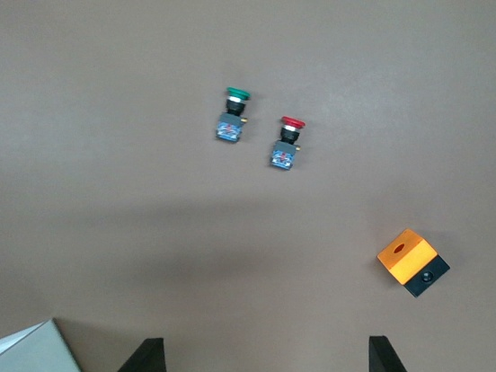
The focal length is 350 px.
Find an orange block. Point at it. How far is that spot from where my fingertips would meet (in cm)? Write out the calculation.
Where the fingertips would meet: pixel (266, 343), depth ≈ 16.4 cm
Orange block: pixel (408, 253), depth ≈ 52.6 cm
Forward = object depth − fingertip depth = 52.6 − 16.4 = 36.2 cm
Right of the fingertips ≈ 19.1 cm
Down from the fingertips ≈ -0.4 cm
Distance = √(forward² + right² + down²) = √(36.2² + 19.1² + (-0.4)²) = 40.9 cm
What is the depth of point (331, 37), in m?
0.53
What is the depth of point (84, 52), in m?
0.54
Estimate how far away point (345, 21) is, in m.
0.53
